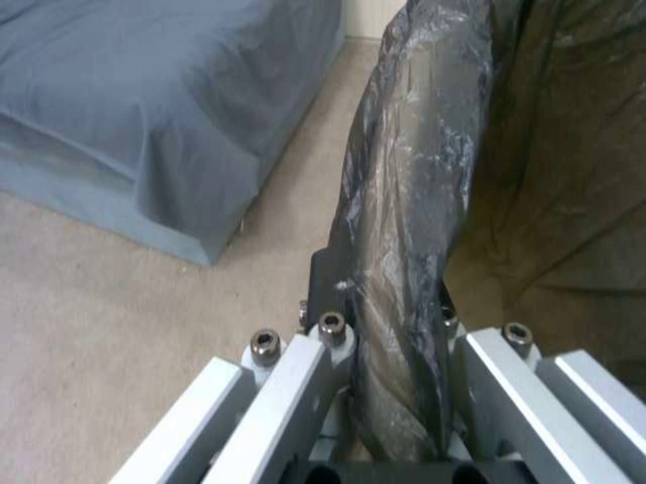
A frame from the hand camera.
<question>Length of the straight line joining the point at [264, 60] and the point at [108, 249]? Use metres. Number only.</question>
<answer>0.447</answer>
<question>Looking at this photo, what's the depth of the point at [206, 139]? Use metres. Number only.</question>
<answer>0.464</answer>
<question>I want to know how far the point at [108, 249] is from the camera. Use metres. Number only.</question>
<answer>0.703</answer>
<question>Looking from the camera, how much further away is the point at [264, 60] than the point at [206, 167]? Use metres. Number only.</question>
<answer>0.105</answer>
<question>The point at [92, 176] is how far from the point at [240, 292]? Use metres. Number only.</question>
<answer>0.300</answer>
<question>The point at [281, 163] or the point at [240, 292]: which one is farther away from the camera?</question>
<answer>point at [281, 163]</answer>
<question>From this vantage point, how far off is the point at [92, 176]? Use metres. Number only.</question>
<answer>0.581</answer>
